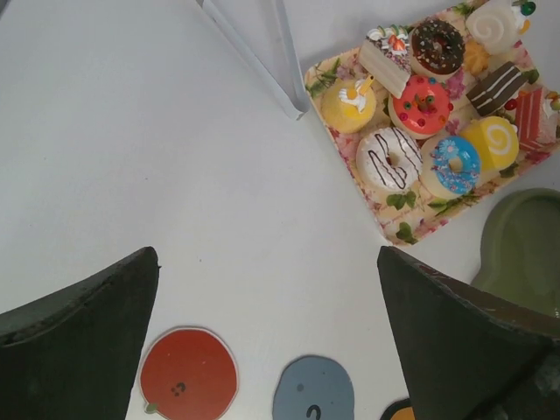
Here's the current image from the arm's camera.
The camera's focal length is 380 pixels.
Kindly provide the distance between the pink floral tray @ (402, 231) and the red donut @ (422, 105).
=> About 13.5 cm.
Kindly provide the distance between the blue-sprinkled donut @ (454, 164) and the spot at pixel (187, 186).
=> About 28.0 cm.
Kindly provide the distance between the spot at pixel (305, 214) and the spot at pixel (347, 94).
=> About 12.7 cm.
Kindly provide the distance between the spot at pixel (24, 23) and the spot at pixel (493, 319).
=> About 43.0 cm.
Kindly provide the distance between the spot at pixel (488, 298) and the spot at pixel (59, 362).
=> About 10.2 cm.
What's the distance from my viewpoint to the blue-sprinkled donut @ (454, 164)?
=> That's 40.5 cm.
